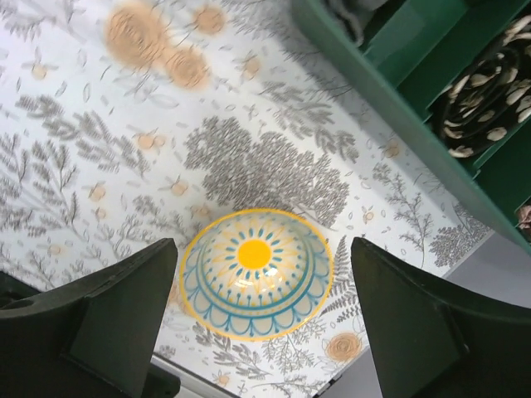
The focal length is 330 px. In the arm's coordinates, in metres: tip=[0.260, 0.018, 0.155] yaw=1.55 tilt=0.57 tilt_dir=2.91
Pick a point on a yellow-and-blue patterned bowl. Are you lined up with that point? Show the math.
Yellow-and-blue patterned bowl: pixel (257, 269)
Spot straight below the gripper: (242, 173)
Error right in the picture ≈ 0.012 m
Error up in the picture ≈ -0.092 m
Picture right, in the arm's axes = (cos(yaw), sin(yaw)) = (cos(1.55), sin(1.55)) = (0.021, 1.000)
Picture up, in the arm's axes = (-sin(yaw), cos(yaw)) = (-1.000, 0.021)
Move = error right × picture right + error up × picture up = 0.012 × (0.021, 1.000) + (-0.092) × (-1.000, 0.021) = (0.092, 0.010) m
Target = tip + move = (0.260, 0.018) + (0.092, 0.010) = (0.352, 0.028) m
Length of the move = √(0.092² + 0.010²) = 0.093 m
Lined up (within 0.02 m)? 0.093 ≥ 0.02, so no
